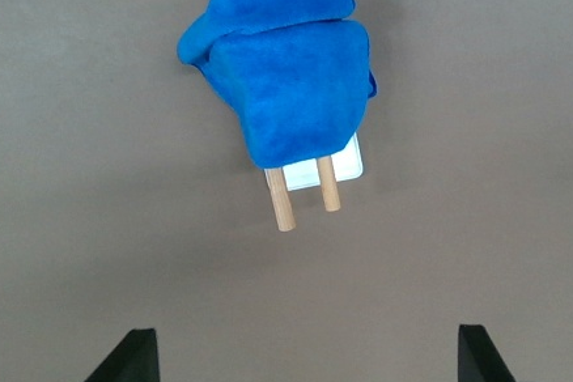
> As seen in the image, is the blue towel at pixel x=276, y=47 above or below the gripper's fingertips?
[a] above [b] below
[a]
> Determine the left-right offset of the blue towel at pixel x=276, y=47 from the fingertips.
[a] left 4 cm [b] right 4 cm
[a]
